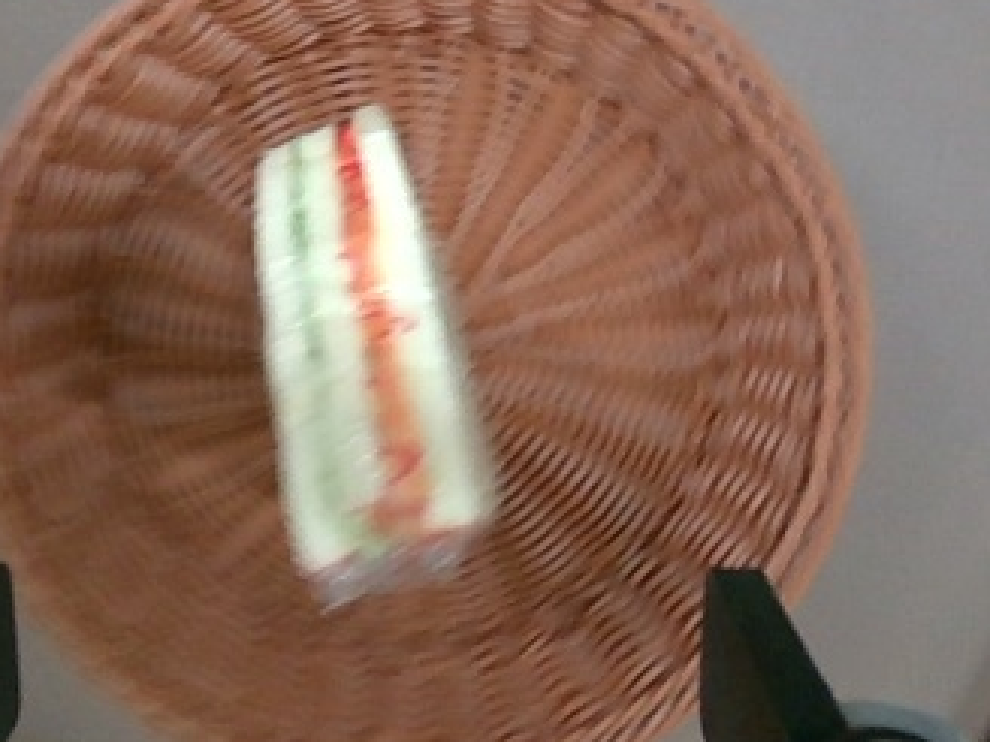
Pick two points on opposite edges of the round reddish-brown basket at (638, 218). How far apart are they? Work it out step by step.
Physical size: about 28.9 cm
Edge pixels: (100, 680), (717, 17)
Size in pixels = sqrt((717 - 100)^2 + (680 - 17)^2) = 906 px
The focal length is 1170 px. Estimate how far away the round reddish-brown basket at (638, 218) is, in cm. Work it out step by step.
Distance = focal length * physical size / size in pixels = 1170 * 28.9 / 906 = 37.3 cm
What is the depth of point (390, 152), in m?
0.371
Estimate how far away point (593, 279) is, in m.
0.409
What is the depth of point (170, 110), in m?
0.390
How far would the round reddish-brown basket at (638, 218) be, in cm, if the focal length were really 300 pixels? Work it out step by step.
Distance = focal length * physical size / size in pixels = 300 * 28.9 / 906 = 9.6 cm
